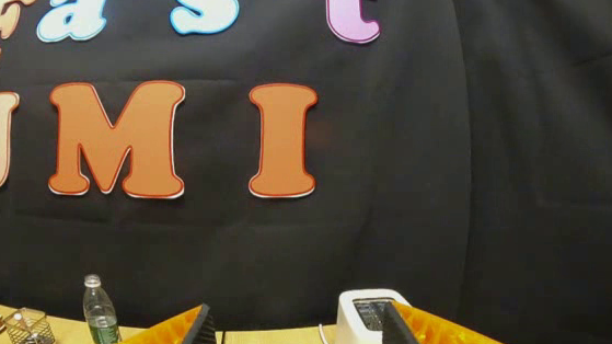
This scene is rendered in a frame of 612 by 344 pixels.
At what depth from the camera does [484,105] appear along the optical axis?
927mm

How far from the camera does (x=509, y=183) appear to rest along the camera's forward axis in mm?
841

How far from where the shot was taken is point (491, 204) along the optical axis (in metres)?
0.90

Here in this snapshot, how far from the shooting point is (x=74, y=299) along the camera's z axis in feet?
2.48

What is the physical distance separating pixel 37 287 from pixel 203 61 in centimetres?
86.1

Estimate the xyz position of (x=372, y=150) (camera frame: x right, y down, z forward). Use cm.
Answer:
(17.8, -6.3, 92.4)

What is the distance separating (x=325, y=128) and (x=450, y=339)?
0.81m

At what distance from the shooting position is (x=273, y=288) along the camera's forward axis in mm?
876

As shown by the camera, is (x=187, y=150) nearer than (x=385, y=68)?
Yes

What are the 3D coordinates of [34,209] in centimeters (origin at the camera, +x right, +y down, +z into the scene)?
(-71.8, 12.5, 72.7)

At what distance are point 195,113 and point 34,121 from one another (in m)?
0.46

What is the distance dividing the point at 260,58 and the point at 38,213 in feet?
2.48

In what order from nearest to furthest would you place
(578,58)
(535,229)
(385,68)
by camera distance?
(578,58) < (535,229) < (385,68)

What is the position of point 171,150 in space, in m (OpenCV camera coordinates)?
(-0.322, -0.056, 0.803)

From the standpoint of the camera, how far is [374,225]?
3.049ft

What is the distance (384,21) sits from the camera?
3.068 ft

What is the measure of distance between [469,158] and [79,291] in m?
1.20

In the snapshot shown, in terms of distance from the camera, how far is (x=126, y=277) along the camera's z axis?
790mm

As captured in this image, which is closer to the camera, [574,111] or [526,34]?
[574,111]

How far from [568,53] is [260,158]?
2.788 feet

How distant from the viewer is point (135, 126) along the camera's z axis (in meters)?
0.78

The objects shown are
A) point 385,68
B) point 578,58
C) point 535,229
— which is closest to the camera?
point 578,58
